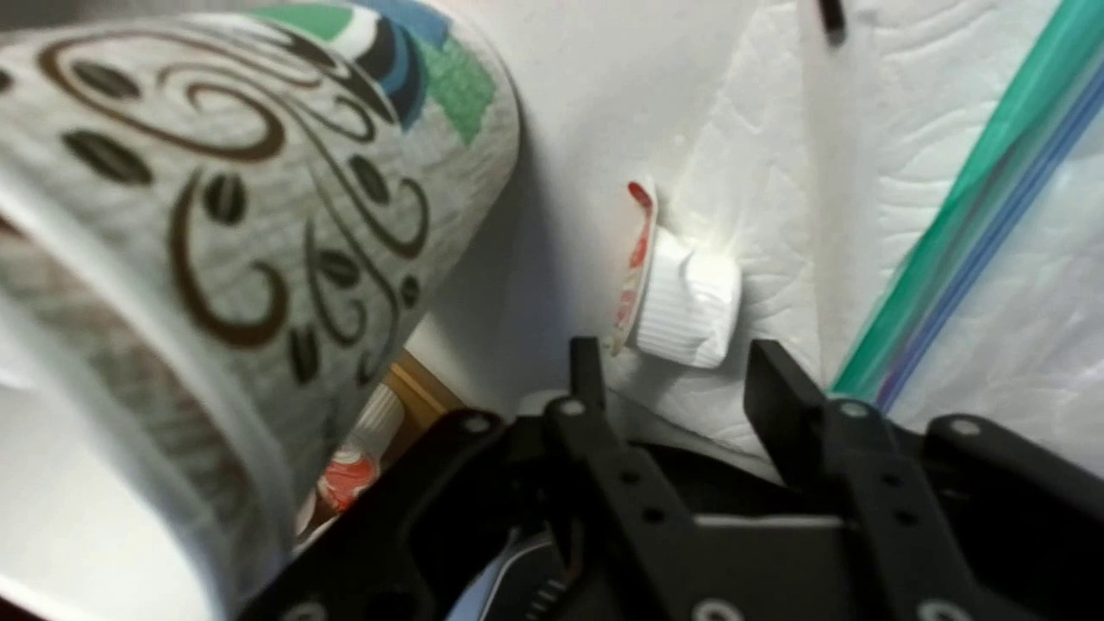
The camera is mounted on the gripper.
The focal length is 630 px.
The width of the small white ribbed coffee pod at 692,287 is 2.3 cm.
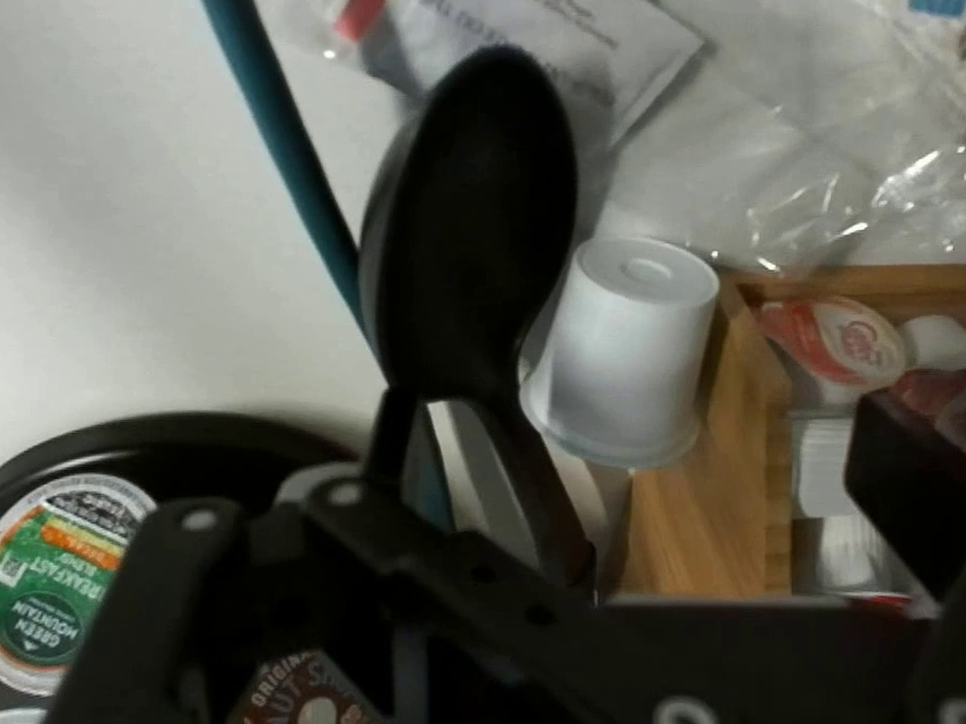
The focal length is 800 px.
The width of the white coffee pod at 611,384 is 3.8 cm.
